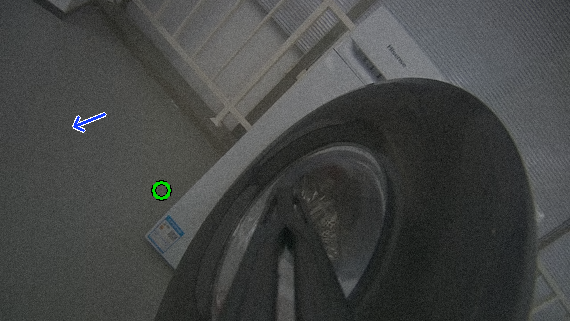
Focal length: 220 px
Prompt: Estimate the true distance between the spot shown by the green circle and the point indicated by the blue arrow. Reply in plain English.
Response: Measured point to point, the spot shown by the green circle and the point indicated by the blue arrow are 35.9 cm apart.

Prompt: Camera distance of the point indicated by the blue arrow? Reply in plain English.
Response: The point indicated by the blue arrow has a depth from the camera of 71.3 cm.

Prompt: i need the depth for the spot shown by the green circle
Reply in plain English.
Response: The camera depth at the spot shown by the green circle is 81.1 cm.

